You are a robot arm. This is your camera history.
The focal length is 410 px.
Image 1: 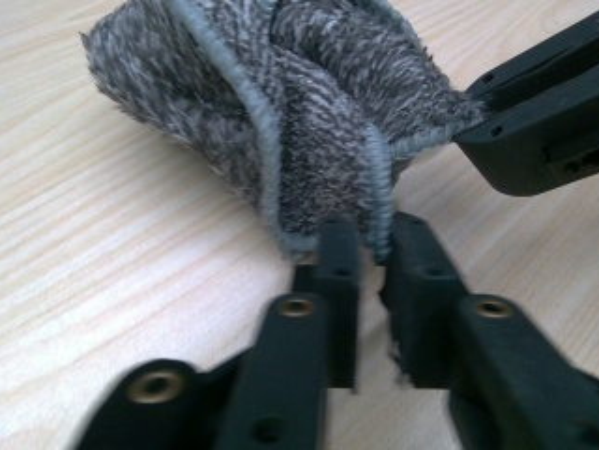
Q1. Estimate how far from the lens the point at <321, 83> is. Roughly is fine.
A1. 9 centimeters

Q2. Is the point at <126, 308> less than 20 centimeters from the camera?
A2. yes

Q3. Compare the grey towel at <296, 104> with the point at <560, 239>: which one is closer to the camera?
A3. the grey towel at <296, 104>

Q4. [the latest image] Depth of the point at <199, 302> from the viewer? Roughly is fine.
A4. 13 centimeters

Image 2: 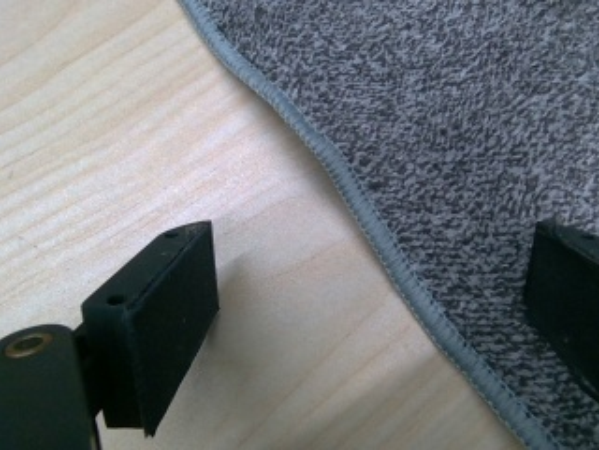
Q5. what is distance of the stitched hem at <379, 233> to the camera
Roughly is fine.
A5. 10 centimeters

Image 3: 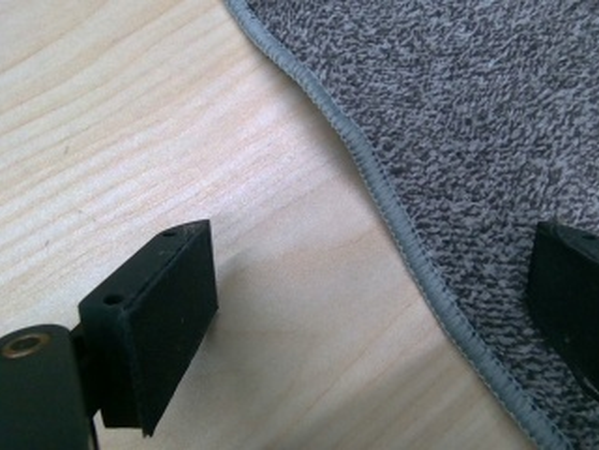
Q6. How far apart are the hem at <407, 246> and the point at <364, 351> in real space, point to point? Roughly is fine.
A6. 3 centimeters

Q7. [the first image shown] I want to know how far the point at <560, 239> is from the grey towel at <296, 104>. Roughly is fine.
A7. 11 centimeters

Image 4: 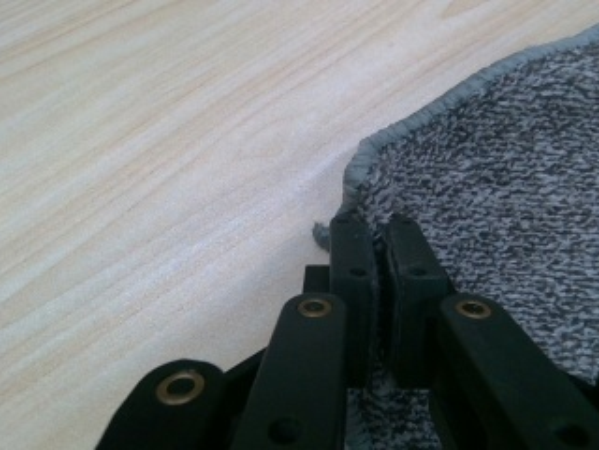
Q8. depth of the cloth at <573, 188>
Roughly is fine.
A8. 10 centimeters

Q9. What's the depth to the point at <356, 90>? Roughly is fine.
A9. 13 centimeters

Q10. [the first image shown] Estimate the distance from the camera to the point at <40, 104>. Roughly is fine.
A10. 19 centimeters

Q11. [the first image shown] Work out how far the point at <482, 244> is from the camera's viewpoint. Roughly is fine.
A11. 14 centimeters

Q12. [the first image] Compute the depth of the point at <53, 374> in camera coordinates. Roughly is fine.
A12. 12 centimeters

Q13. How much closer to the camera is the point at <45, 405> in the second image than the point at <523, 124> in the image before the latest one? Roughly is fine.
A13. 4 centimeters

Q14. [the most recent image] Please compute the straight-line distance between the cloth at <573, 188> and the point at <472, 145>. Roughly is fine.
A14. 3 centimeters

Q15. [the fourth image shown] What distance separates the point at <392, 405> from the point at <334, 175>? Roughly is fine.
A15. 7 centimeters

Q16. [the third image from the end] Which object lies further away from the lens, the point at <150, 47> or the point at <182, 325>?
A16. the point at <150, 47>

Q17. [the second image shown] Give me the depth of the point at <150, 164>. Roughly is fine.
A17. 12 centimeters

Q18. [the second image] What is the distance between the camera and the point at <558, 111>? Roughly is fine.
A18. 10 centimeters

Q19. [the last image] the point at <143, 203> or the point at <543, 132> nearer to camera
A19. the point at <543, 132>

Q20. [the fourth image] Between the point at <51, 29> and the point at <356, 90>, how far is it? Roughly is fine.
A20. 11 centimeters

